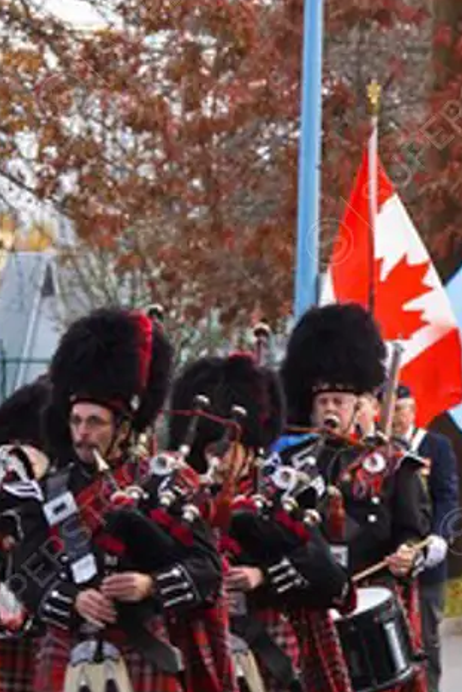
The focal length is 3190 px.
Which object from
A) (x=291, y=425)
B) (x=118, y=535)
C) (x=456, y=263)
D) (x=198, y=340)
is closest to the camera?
(x=118, y=535)

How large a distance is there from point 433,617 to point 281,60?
42.5 ft

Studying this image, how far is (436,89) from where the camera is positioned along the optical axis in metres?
26.6

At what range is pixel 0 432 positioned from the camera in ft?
36.9

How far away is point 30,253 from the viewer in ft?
195

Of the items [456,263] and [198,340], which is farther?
[198,340]

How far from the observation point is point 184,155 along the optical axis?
29.3 metres

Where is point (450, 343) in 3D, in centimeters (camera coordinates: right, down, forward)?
(120, -1, 1732)

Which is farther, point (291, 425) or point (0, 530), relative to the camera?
point (291, 425)

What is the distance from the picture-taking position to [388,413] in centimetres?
1308

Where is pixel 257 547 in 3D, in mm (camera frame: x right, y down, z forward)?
(82, 621, 9826)

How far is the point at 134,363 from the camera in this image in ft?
30.5

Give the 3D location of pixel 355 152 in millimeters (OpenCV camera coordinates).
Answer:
(1086, -1687, 27794)

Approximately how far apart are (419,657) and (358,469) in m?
0.73

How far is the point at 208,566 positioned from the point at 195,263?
21.6 m

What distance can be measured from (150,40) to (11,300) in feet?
90.1

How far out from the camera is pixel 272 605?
32.5 ft

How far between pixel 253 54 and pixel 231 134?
3.88ft

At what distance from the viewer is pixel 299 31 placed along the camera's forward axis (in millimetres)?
28162

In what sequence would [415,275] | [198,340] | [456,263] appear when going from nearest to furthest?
[415,275] < [456,263] < [198,340]

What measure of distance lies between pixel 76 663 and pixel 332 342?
8.70 feet

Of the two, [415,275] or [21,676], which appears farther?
[415,275]

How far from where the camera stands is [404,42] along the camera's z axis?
31.1 meters
